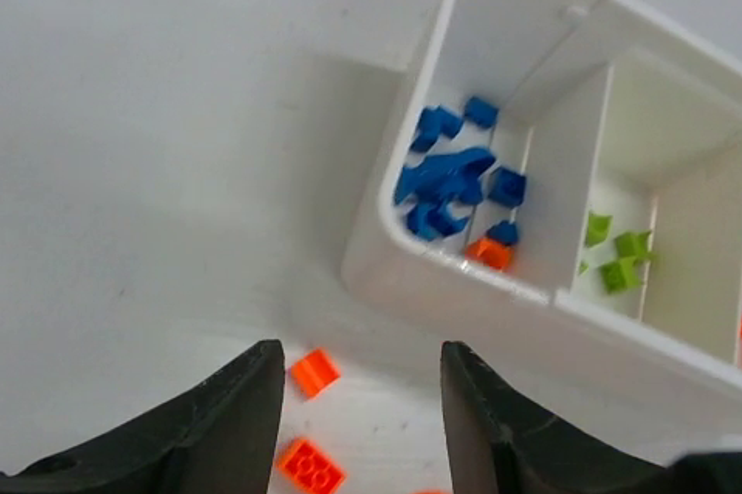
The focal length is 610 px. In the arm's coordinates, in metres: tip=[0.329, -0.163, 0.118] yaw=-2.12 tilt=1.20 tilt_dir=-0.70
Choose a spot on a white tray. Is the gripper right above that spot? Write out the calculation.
White tray: at (437, 295)
Where the gripper would land: (283, 399)
Gap right in the picture ≈ 0.047 m
Gap up in the picture ≈ 0.035 m
Picture right, in the arm's axes = (cos(yaw), sin(yaw)) = (cos(-2.12), sin(-2.12)) = (-0.522, -0.853)
Picture up, in the arm's axes = (-sin(yaw), cos(yaw)) = (0.853, -0.522)
Move = gap right · picture right + gap up · picture up = 0.047 · (-0.522, -0.853) + 0.035 · (0.853, -0.522) = (0.005, -0.058) m
New position = tip + move = (0.329, -0.163) + (0.005, -0.058) = (0.334, -0.221) m
Distance to move = √(0.005² + (-0.058)²) = 0.058 m
Lined up (within 0.02 m)? 0.058 ≥ 0.02, so no
